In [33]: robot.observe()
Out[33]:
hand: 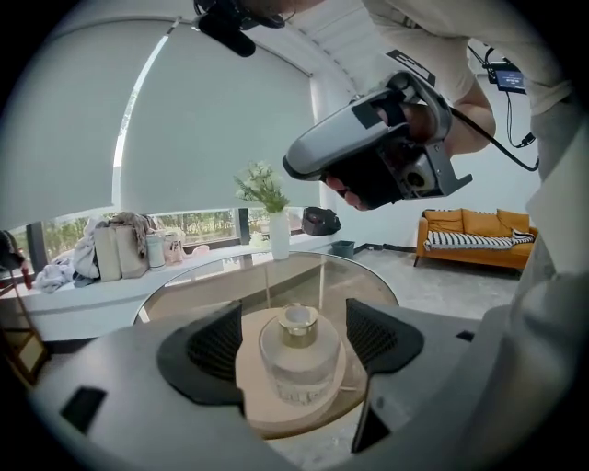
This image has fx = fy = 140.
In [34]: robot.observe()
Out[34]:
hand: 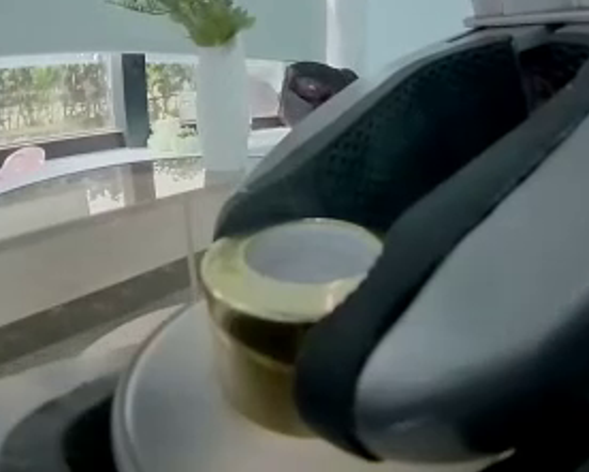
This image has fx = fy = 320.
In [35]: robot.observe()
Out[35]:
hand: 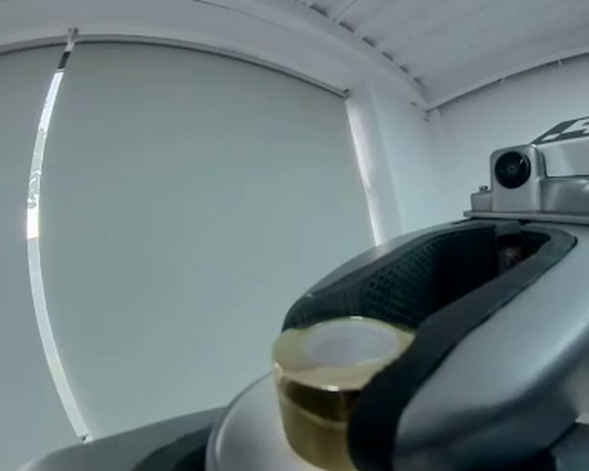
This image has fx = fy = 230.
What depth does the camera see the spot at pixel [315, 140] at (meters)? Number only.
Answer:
1.50
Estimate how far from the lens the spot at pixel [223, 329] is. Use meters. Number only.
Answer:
0.96
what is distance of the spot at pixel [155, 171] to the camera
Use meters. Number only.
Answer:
0.99
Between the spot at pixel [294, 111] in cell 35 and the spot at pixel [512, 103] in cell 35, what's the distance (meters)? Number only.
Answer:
2.04
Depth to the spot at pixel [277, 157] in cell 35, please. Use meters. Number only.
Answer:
1.32
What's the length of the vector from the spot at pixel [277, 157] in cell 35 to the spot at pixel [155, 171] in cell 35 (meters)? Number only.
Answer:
0.62
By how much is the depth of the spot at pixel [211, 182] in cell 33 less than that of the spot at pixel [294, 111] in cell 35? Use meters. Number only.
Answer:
0.62
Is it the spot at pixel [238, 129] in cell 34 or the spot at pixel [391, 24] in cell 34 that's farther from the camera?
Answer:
spot at pixel [391, 24] in cell 34
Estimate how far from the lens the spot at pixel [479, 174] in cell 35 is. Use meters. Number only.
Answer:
1.81
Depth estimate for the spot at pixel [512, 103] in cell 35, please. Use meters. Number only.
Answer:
1.53
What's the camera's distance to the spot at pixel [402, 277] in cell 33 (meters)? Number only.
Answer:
1.22
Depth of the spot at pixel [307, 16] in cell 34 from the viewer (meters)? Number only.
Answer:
1.25
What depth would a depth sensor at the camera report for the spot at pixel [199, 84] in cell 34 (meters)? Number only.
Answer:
0.40
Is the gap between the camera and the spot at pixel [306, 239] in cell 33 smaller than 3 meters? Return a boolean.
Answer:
true
